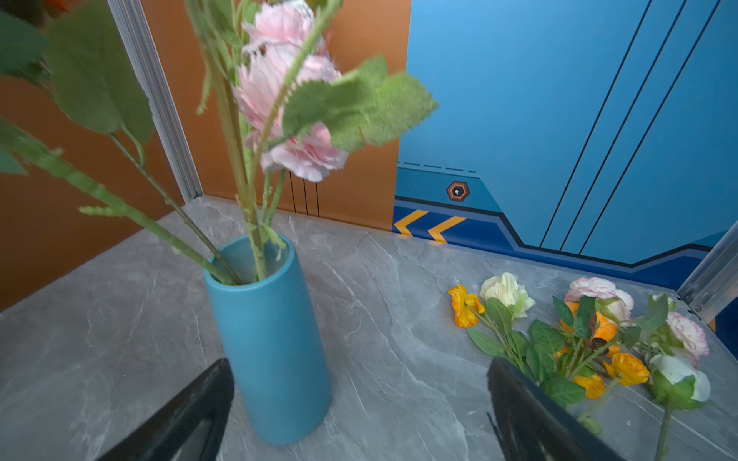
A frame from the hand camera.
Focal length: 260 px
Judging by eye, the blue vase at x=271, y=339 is 21 centimeters from the camera.
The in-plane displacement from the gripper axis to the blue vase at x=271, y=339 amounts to 7 centimeters left and 8 centimeters down.
